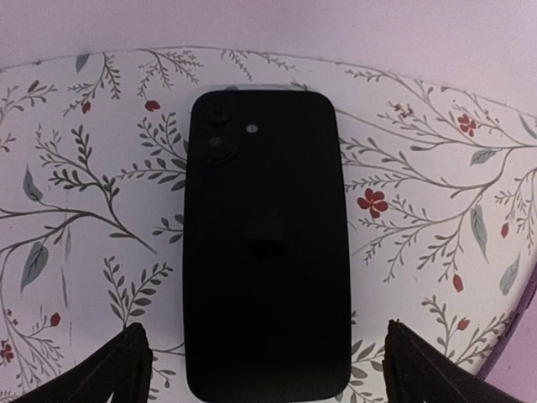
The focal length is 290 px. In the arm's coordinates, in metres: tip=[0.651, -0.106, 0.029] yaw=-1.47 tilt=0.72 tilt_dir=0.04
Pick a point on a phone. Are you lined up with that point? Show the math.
Phone: pixel (267, 276)
Spot straight below the gripper: (264, 332)
Offset right in the picture ≈ 0.000 m
Offset up in the picture ≈ 0.024 m
Picture right, in the arm's axes = (cos(yaw), sin(yaw)) = (cos(-1.47), sin(-1.47)) = (0.101, -0.995)
Picture up, in the arm's axes = (-sin(yaw), cos(yaw)) = (0.995, 0.101)
Move = offset right × picture right + offset up × picture up = 0.000 × (0.101, -0.995) + 0.024 × (0.995, 0.101) = (0.024, 0.002) m
New position = tip + move = (0.651, -0.106) + (0.024, 0.002) = (0.675, -0.104) m
Distance to move = √(0.024² + 0.002²) = 0.024 m
Lined up (within 0.02 m)? 0.024 ≥ 0.02, so no
